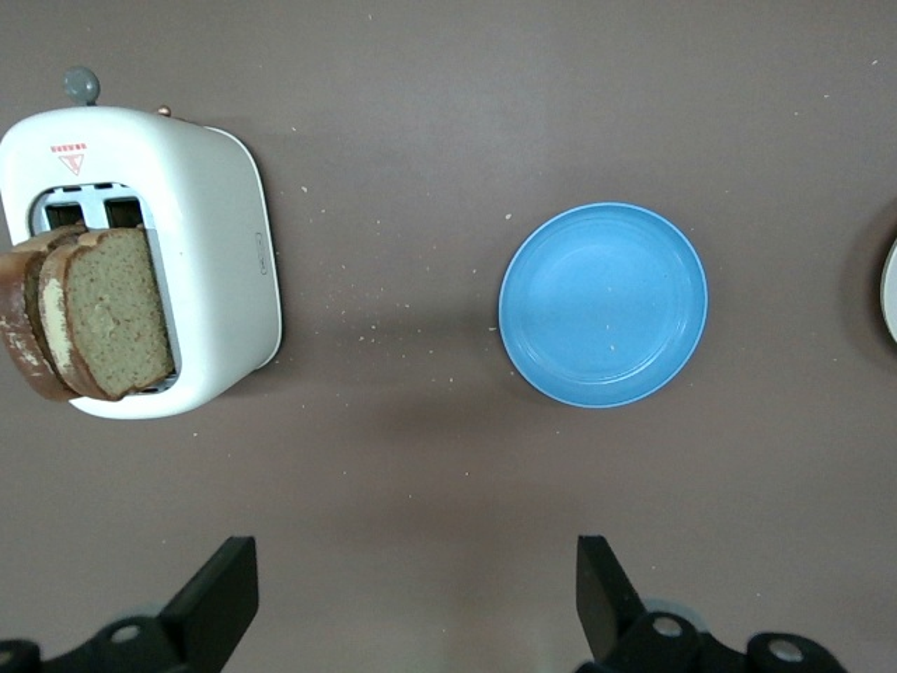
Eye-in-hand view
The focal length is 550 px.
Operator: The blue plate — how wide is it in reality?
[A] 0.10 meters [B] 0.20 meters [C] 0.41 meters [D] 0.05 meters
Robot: [B]
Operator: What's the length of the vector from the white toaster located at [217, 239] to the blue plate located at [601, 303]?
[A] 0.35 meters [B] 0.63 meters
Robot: [A]
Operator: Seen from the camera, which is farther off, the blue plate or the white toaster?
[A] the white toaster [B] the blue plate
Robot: [B]
